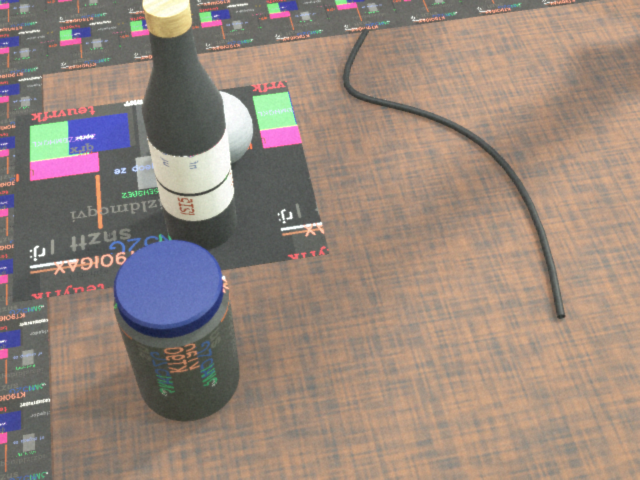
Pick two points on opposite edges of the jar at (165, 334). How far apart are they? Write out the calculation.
Real span ≈ 7.2 cm
Endpoints: (126, 347), (231, 313)
Span in the image = sqrt((231 - 126)^2 + (347 - 313)^2) = 110 px
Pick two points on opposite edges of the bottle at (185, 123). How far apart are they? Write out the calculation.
Real span ≈ 5.8 cm
Endpoints: (145, 128), (224, 119)
Span in the image = sqrt((224 - 145)^2 + (128 - 119)^2) = 80 px
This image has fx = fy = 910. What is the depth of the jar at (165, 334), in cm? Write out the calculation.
Depth = focal length * real span / span in the image = 910 * 7.2 / 110 = 59.6 cm
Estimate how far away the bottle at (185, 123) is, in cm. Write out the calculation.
Depth = focal length * real span / span in the image = 910 * 5.8 / 80 = 66.0 cm
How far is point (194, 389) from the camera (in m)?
0.625
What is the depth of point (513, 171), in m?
0.808
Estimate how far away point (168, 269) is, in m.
0.591
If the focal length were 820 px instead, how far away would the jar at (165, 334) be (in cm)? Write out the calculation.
Depth = focal length * real span / span in the image = 820 * 7.2 / 110 = 53.7 cm
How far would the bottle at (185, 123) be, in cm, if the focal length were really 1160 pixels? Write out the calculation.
Depth = focal length * real span / span in the image = 1160 * 5.8 / 80 = 84.1 cm
